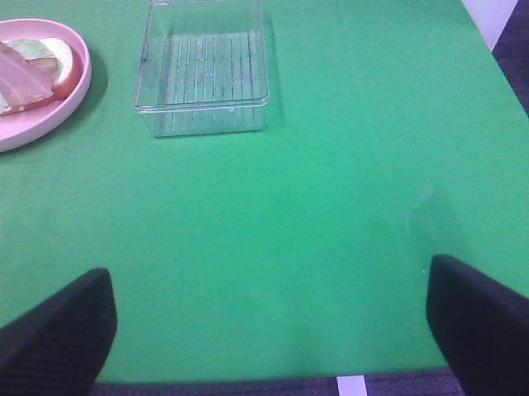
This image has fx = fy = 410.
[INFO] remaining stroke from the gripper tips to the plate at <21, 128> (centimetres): 33
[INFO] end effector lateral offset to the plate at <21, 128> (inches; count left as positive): 10
